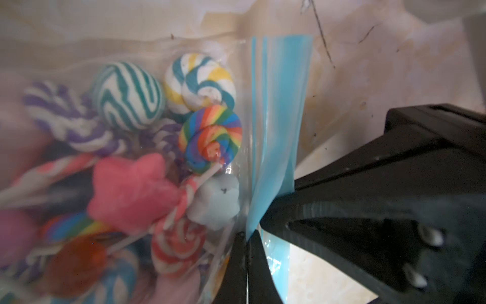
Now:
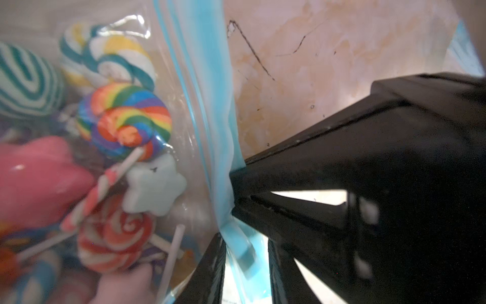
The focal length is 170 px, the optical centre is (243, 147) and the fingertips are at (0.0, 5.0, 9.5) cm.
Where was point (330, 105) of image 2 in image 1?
[380, 105]
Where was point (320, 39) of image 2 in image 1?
[387, 34]
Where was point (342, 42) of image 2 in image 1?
[407, 41]
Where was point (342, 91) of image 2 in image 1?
[395, 93]
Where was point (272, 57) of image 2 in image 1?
[338, 43]
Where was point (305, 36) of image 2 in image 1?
[373, 27]
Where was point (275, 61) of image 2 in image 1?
[339, 48]
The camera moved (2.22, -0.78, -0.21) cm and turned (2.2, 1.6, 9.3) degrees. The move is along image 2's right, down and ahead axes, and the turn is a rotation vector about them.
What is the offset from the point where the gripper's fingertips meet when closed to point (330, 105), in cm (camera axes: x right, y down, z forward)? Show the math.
Same point in image 1: (380, 105)
Lens distortion: small
With the camera's turn undone = (380, 105) rotated by (-2.2, -1.6, -9.3) degrees = (363, 92)
Disparity in x = 363 − 330 = 33 px
Pixels from centre = 363 − 243 = 120 px
Depth = (focal length × move right − pixels from centre × move ahead) ÷ disparity = (170 × 2.22 − 120 × (-0.21)) ÷ 33 = (377.4 − (-25.2)) ÷ 33 = 402.6 ÷ 33 = 12.2 cm
Right of the camera ≈ 6.2 cm
Down from the camera ≈ -2.8 cm
Offset = (right, down, depth) − fingertips = (6.2, -2.8, 12.2) − (0.0, 5.0, 9.5) = (6.2, -7.8, 2.7) cm
If I closed now, would that point be between the fingertips? no
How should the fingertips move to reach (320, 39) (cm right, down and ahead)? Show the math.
Same point in image 1: (387, 34)
Lens distortion: small
With the camera's turn undone = (387, 34) rotated by (-2.2, -1.6, -9.3) degrees = (357, 25)
Disparity in x = 357 − 320 = 37 px
Pixels from centre = 357 − 243 = 114 px
Depth = (focal length × move right − pixels from centre × move ahead) ÷ disparity = (170 × 2.22 − 114 × (-0.21)) ÷ 37 = (377.4 − (-23.94)) ÷ 37 = 401.34 ÷ 37 = 10.8 cm
Right of the camera ≈ 4.9 cm
Down from the camera ≈ -6.4 cm
Offset = (right, down, depth) − fingertips = (4.9, -6.4, 10.8) − (0.0, 5.0, 9.5) = (4.9, -11.4, 1.3) cm
If I closed now, would that point be between the fingertips? no
